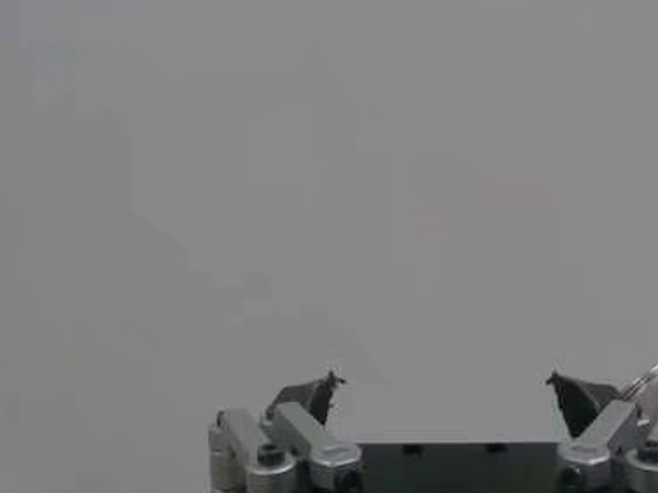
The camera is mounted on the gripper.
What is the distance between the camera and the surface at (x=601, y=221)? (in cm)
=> 58.6 centimeters.
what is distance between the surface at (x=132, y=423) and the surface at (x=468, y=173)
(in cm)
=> About 44.9 centimeters, straight-line.
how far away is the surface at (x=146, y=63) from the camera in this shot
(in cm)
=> About 64.9 centimeters from the camera.
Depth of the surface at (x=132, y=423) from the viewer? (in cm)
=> The camera is 65.0 centimeters from the surface at (x=132, y=423).
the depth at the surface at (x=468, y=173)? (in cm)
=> I'd estimate 60.5 centimeters.
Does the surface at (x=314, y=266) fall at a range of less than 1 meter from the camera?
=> Yes
